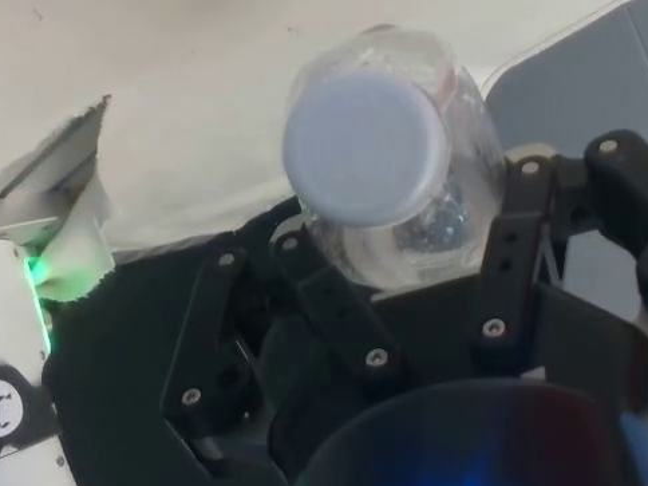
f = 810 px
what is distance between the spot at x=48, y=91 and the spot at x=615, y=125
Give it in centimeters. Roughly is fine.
103 centimeters
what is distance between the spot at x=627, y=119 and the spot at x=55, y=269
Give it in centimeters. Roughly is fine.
93 centimeters
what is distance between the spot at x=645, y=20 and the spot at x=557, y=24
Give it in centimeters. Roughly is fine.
67 centimeters
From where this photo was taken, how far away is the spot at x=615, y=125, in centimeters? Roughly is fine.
125 centimeters
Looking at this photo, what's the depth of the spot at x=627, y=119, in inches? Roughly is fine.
49 inches
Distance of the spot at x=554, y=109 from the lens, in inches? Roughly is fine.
50 inches
